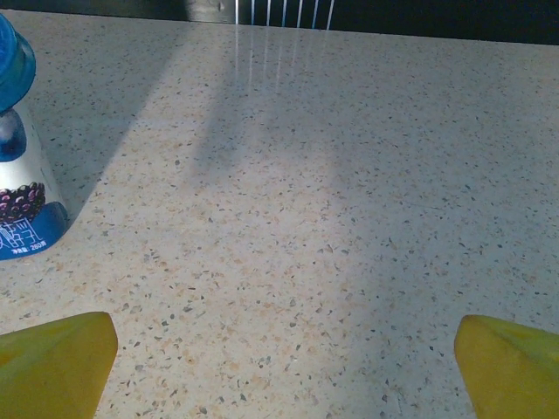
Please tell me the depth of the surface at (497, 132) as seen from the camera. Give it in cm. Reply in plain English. Maybe 30.1 centimetres.
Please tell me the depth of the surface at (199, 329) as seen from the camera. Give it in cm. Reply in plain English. Maybe 16.5 centimetres.
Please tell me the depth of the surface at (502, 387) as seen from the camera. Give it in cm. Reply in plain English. Maybe 7.3 centimetres.
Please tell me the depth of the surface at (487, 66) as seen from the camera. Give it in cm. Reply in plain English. Maybe 38.8 centimetres.
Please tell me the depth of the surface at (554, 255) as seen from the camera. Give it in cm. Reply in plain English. Maybe 21.5 centimetres.
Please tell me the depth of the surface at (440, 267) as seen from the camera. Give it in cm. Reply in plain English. Maybe 20.1 centimetres.
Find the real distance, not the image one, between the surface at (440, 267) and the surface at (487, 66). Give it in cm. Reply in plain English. 30.9 centimetres or so.
